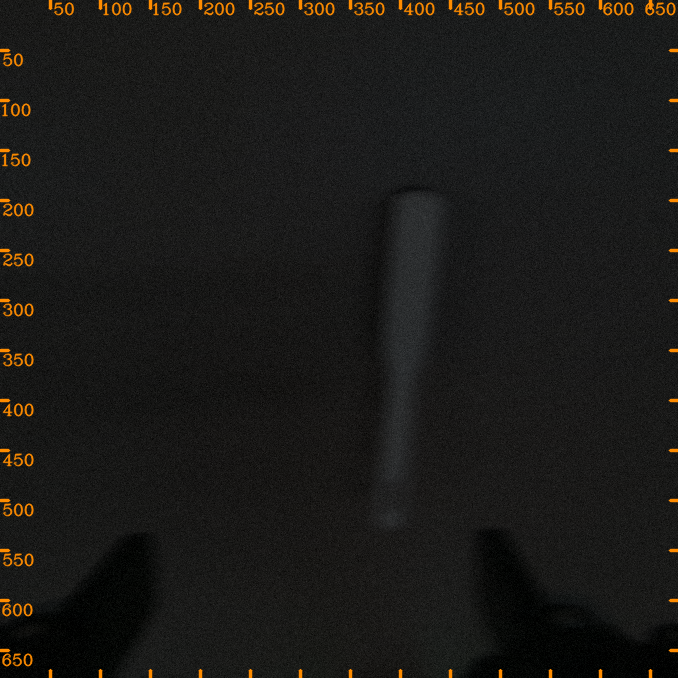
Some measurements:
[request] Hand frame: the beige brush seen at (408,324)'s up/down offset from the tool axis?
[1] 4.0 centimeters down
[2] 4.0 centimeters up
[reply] 2
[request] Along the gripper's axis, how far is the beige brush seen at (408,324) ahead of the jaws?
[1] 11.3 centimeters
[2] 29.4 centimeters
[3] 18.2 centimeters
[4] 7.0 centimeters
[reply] 2
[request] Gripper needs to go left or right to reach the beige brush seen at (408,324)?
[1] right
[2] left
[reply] 1
